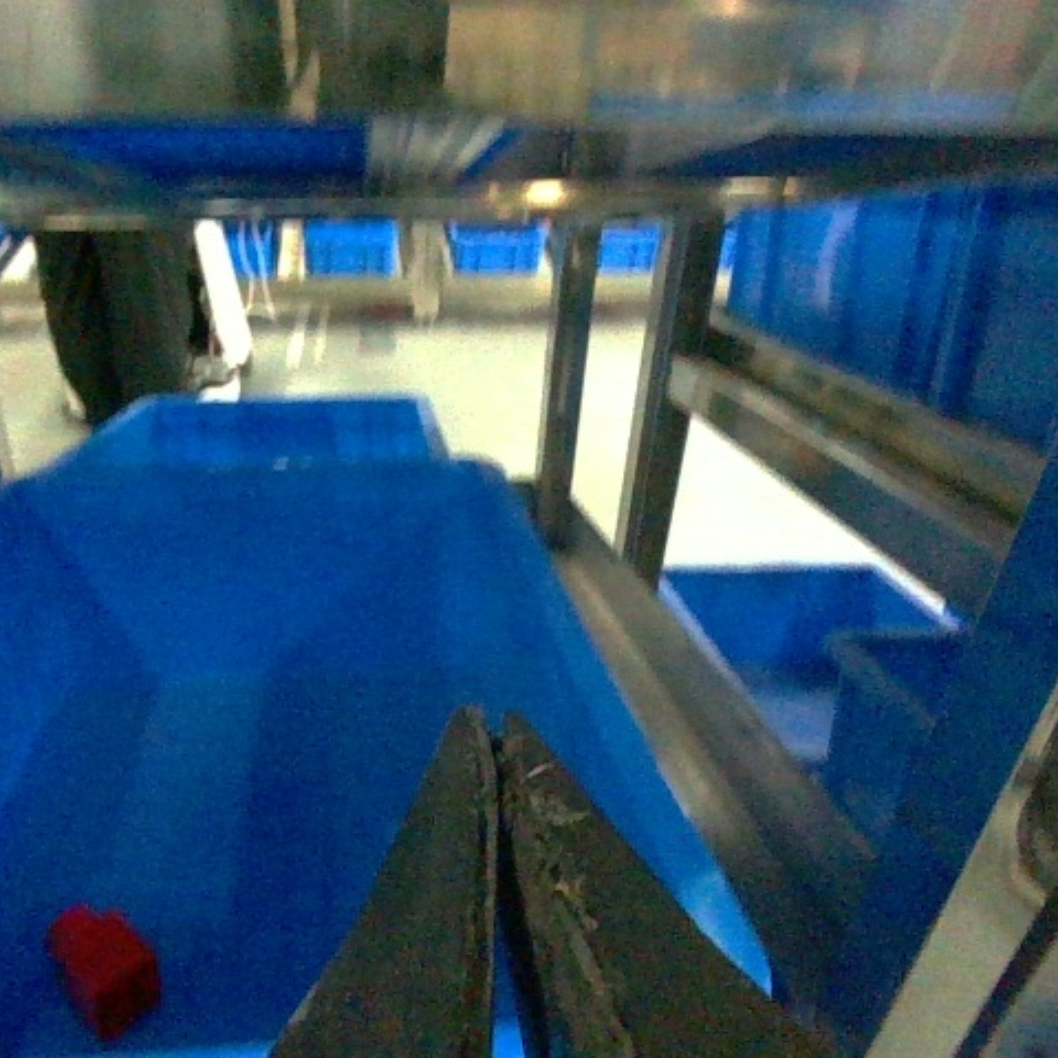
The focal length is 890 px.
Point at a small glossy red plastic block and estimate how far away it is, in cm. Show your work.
Position in the image: (109, 959)
Endpoints: (62, 916), (142, 1013)
Size in pixels = √((142 − 62)² + (1013 − 916)²) = 126 px
Real size ≈ 5.8 cm
Depth = focal length × real size ÷ size in pixels = 890 × 5.8 ÷ 126 = 41.0 cm
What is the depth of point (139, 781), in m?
0.553
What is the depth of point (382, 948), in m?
0.067
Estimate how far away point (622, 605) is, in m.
0.842
